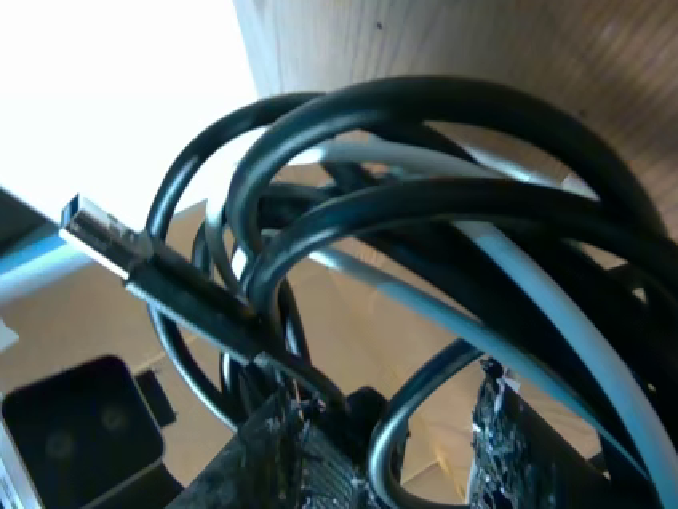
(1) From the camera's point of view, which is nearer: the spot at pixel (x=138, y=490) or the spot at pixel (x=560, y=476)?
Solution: Pretty sure it's the spot at pixel (x=560, y=476).
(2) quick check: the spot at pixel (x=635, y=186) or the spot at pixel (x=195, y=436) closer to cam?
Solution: The spot at pixel (x=635, y=186) is closest.
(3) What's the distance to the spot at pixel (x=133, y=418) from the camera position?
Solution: Roughly 7.1 in.
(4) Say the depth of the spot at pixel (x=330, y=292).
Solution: It's about 36.8 in away.
